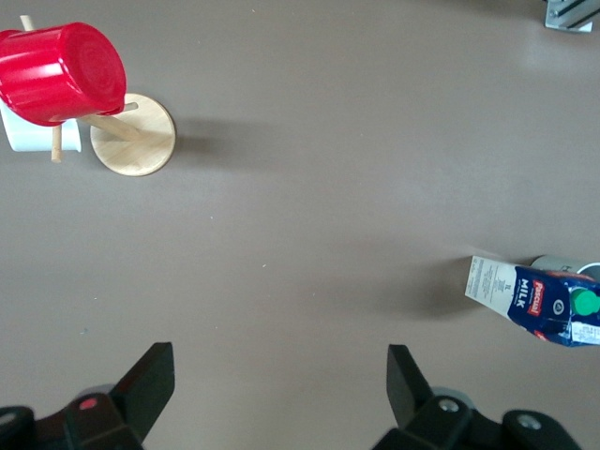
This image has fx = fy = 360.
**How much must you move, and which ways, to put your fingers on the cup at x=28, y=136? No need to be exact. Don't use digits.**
twenty-nine centimetres to the left, fourteen centimetres up, twenty-five centimetres forward

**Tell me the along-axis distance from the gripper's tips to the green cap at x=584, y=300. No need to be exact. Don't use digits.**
twenty-six centimetres

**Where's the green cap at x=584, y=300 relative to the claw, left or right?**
right

